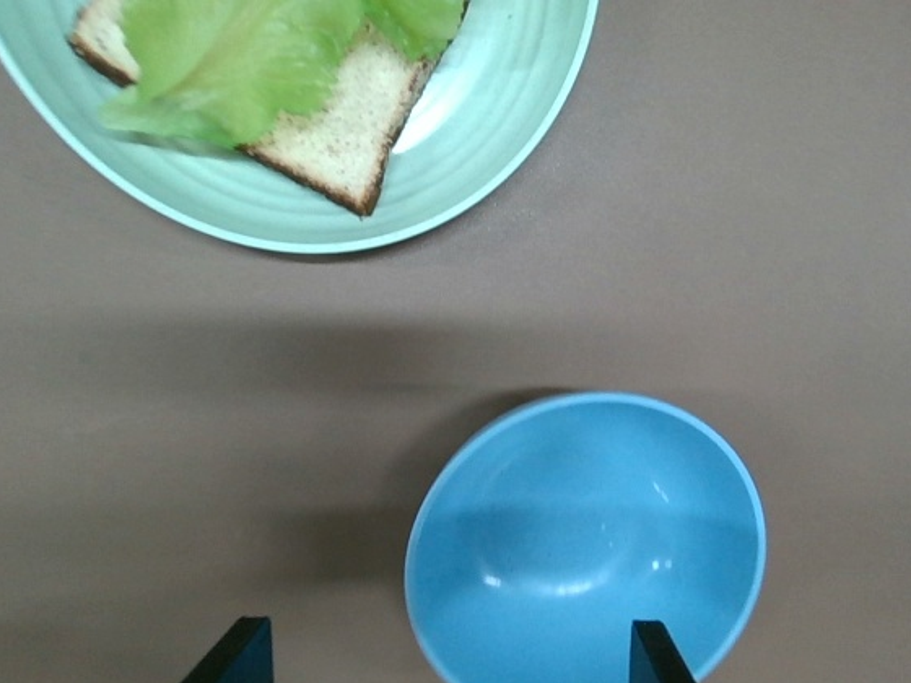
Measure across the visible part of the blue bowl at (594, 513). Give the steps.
Physical span ≈ 13.2 cm
Edge pixels: (423, 651), (742, 465)
Span in the image = √((742 - 423)² + (651 - 465)²) = 369 px
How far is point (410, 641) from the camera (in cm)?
28.5
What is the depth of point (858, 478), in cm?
29.8
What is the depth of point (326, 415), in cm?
25.7
